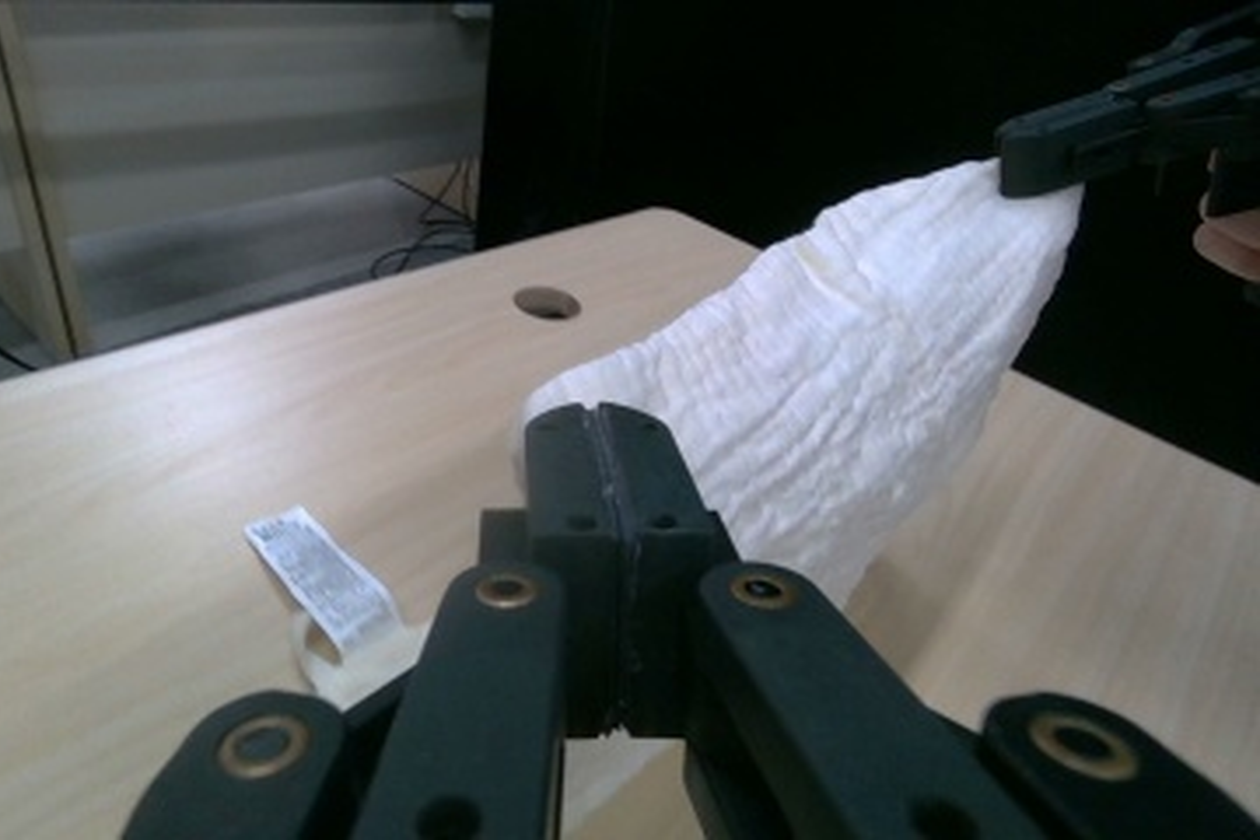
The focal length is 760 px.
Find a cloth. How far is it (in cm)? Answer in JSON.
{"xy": [820, 376], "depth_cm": 20.8}
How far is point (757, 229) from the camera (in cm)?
119.5
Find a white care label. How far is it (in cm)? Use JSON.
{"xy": [341, 593], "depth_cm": 32.3}
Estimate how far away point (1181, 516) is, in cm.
45.6
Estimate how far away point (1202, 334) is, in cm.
83.1
